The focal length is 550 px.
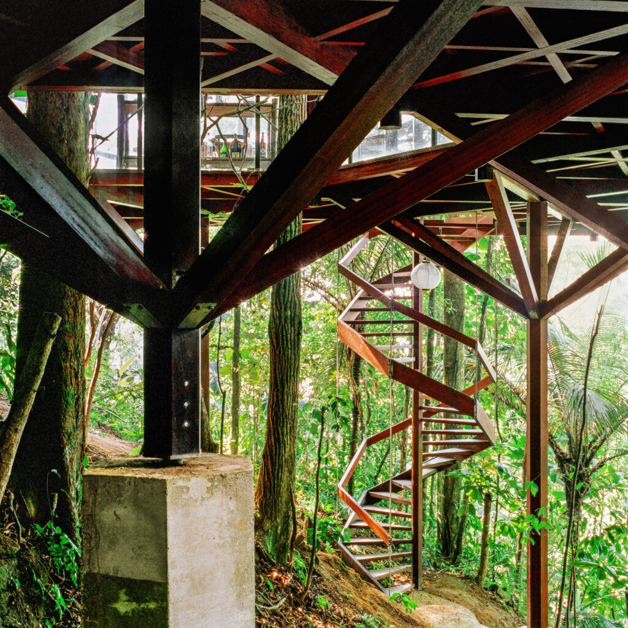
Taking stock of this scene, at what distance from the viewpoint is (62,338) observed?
12.9ft

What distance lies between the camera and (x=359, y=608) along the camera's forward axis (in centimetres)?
579

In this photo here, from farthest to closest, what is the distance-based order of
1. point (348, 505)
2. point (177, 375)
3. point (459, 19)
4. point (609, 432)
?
point (348, 505)
point (609, 432)
point (177, 375)
point (459, 19)

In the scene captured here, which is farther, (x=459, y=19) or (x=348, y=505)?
(x=348, y=505)

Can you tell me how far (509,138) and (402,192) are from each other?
1.39ft

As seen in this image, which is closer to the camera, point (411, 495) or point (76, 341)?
point (76, 341)

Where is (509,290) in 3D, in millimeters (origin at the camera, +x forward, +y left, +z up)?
(5230, -1850, 223)

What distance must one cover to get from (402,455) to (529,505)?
21.2 feet

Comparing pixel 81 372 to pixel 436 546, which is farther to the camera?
pixel 436 546

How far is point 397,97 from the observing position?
4.08 feet

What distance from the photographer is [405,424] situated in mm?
8781

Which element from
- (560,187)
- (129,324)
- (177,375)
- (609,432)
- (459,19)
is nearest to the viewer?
(459,19)

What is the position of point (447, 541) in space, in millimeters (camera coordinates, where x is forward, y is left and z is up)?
(10289, -2477, -4220)

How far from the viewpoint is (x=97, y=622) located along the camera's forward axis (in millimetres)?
1593

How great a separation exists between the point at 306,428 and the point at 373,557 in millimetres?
2456

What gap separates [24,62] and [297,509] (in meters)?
6.35

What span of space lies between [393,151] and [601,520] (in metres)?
6.18

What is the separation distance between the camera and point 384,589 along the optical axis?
7.42m

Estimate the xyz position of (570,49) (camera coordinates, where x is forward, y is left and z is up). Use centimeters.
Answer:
(252, -116, 120)

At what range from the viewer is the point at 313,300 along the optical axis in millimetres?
11789

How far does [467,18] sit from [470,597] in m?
9.05

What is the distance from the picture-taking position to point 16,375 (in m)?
3.59

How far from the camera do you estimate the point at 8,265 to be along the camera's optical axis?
8.80 meters
